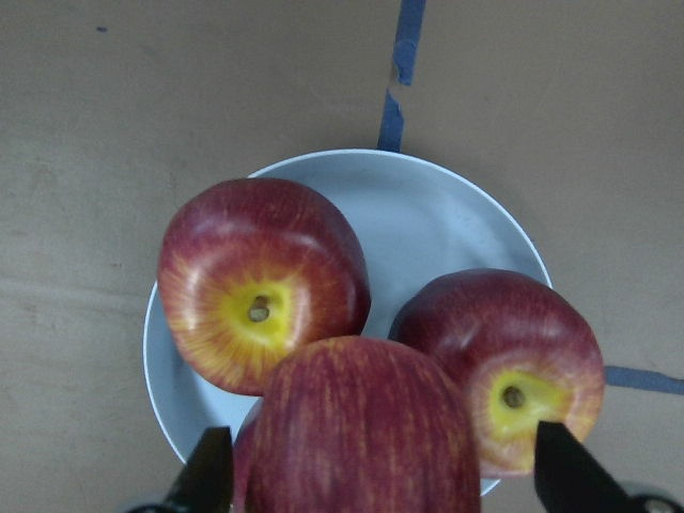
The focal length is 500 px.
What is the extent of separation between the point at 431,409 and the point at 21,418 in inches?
8.59

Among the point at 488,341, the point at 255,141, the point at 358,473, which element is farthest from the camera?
the point at 255,141

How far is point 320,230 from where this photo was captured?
16.1cm

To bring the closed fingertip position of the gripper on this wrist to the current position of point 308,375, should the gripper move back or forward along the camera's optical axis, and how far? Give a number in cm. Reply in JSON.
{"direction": "back", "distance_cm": 3.2}

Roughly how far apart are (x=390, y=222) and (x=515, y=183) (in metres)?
0.060

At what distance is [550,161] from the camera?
0.222 m

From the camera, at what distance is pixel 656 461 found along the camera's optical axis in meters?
0.256

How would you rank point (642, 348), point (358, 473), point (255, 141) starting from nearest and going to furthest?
point (358, 473)
point (255, 141)
point (642, 348)

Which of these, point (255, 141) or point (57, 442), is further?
point (57, 442)

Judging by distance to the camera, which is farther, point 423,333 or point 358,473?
point 423,333

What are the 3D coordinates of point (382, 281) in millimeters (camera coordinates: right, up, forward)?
(18, -11, 227)

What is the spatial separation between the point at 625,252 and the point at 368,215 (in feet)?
0.404

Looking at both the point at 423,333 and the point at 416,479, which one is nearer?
the point at 416,479

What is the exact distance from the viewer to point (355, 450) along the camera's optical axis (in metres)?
0.112

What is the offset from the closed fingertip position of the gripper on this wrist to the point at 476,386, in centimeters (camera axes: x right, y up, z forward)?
(3.2, 1.5, 0.6)

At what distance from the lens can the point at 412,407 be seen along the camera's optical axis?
0.395ft

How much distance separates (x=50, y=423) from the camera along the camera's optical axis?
242 mm

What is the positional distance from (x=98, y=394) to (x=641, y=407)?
0.883 ft

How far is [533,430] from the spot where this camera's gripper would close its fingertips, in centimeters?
5.4

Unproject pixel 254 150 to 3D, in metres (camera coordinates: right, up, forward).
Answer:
(-0.039, 0.047, 0.218)

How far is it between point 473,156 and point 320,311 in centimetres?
10.8

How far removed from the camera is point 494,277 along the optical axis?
185mm

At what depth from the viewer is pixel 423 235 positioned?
0.222 metres

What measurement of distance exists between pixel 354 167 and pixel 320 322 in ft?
0.240

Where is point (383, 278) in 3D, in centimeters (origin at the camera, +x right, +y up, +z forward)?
(1.8, -0.9, 22.7)

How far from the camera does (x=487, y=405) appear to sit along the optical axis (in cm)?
16.8

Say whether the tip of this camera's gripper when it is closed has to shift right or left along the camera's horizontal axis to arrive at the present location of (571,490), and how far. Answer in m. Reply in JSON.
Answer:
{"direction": "right", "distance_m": 0.044}
